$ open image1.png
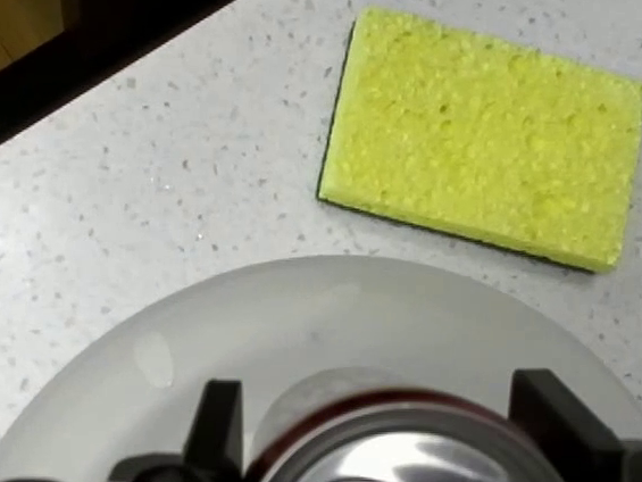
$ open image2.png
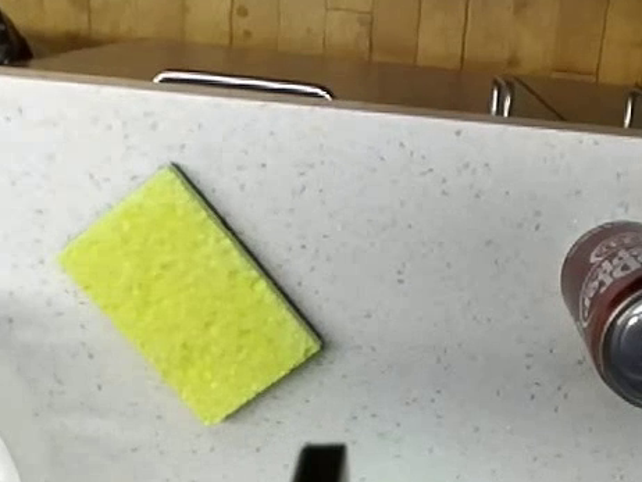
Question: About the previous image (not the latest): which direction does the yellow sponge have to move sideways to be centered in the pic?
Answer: Left.

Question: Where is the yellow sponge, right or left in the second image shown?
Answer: Left.

